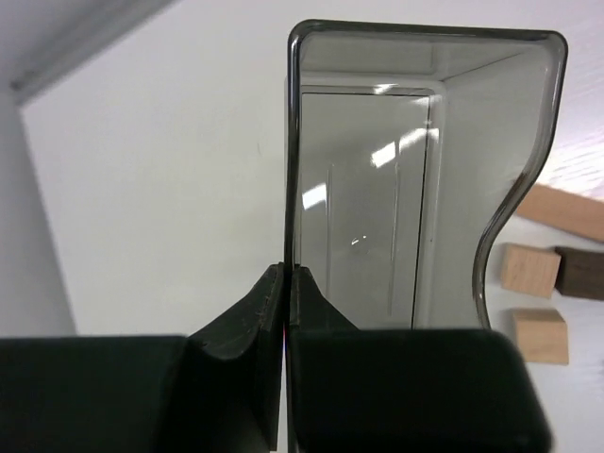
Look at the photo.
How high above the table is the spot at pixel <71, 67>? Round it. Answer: about 0 centimetres
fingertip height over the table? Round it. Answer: about 18 centimetres
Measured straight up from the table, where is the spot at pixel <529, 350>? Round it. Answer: about 3 centimetres
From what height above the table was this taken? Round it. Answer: about 31 centimetres
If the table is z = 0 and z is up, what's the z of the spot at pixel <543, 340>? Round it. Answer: about 3 centimetres
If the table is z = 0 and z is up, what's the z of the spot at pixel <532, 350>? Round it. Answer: about 3 centimetres
